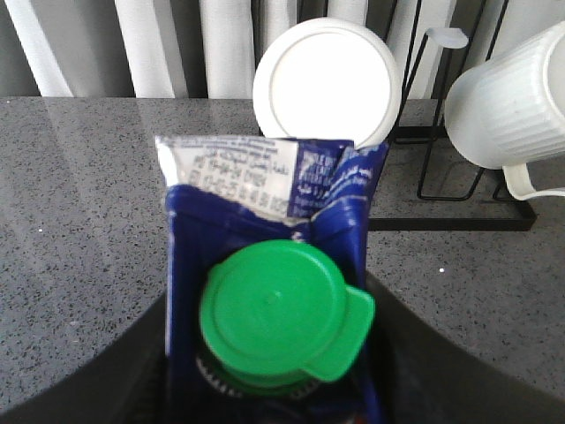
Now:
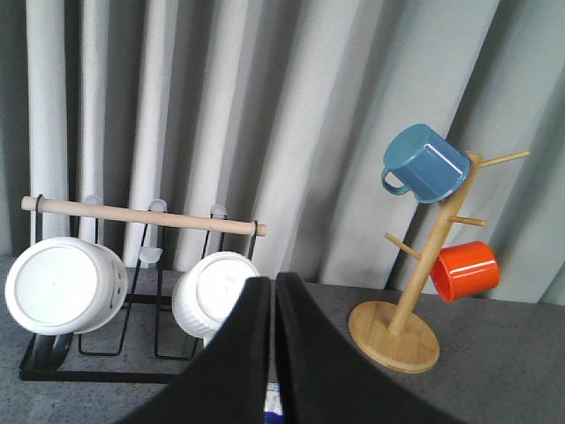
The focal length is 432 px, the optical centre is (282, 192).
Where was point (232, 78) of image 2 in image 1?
out of view
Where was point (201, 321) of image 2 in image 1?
[561, 130]
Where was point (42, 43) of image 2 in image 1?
out of view
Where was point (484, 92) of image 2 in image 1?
out of view
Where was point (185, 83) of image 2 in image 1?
out of view
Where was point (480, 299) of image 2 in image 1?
out of view
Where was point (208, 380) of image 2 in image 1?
on the gripper
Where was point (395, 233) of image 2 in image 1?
out of view
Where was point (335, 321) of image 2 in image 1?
out of view
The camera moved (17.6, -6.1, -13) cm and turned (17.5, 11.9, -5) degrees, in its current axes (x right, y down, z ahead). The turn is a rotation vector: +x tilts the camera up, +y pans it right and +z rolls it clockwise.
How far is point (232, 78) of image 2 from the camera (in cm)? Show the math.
In image 1: out of view, so can't triangulate
Depth: about 51.5 cm
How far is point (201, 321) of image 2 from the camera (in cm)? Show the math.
In image 1: (561, 130)
Lens distortion: small
Corrected for the turn = (561, 130) rotated by (-17.5, -11.9, 5) degrees = (448, 282)
Parallax in x = 448 - 201 = 247 px
Pixels from centre = 448 - 282 = 166 px
Depth = (focal length * move right - pixels from centre * move ahead) / parallax = (432 * 17.6 - 166 * (-13)) / 247 = (7603.2 - (-2158)) / 247 = 9761.2 / 247 = 39.5 cm
